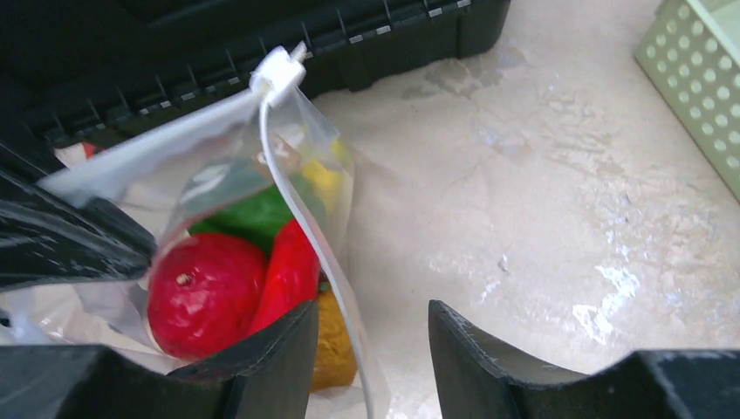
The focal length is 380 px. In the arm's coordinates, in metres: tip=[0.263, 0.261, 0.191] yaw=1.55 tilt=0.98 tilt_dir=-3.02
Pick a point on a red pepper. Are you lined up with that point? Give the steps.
Red pepper: pixel (294, 268)
Spot straight below the gripper: (415, 305)
Error right in the picture ≈ -0.054 m
Error up in the picture ≈ 0.020 m
Picture right, in the arm's axes = (cos(yaw), sin(yaw)) = (cos(1.55), sin(1.55)) = (0.021, 1.000)
Picture up, in the arm's axes = (-sin(yaw), cos(yaw)) = (-1.000, 0.021)
Move = error right * picture right + error up * picture up = -0.054 * (0.021, 1.000) + 0.020 * (-1.000, 0.021) = (-0.021, -0.054) m
Goal = tip + move = (0.263, 0.261) + (-0.021, -0.054) = (0.242, 0.207) m
Distance to move = sqrt((-0.021)^2 + (-0.054)^2) = 0.058 m
Lined up (within 0.02 m)? 0.058 >= 0.02, so no
